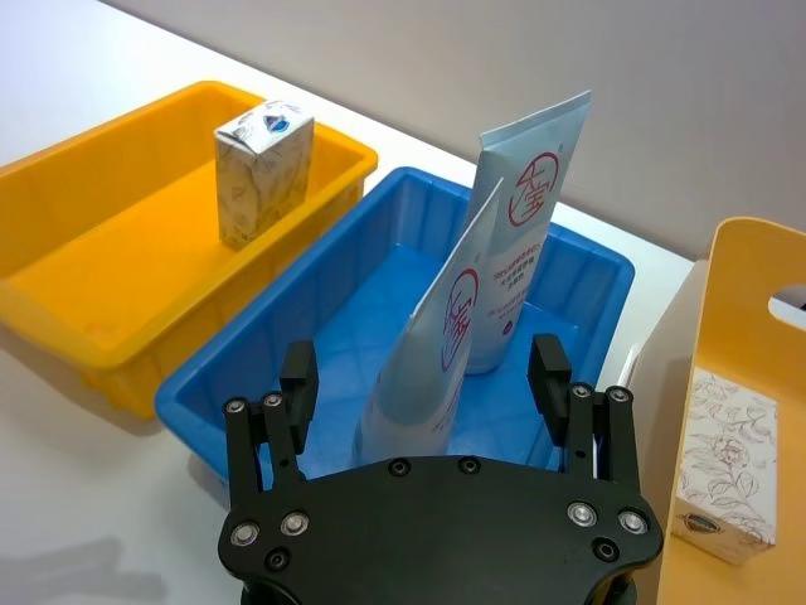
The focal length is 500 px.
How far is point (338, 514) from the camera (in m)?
0.108
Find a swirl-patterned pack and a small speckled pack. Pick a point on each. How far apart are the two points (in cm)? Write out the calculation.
Swirl-patterned pack: pixel (726, 458), depth ≈ 27.3 cm
Small speckled pack: pixel (261, 172), depth ≈ 30.3 cm
Offset across the image ≈ 31.5 cm
Depth offset = 30.3 - 27.3 = 3.0 cm
Total distance = sqrt(offset across the image^2 + depth offset^2) = sqrt(31.5^2 + 3.0^2) = 31.6 cm
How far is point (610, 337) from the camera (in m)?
0.277
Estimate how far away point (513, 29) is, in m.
0.404
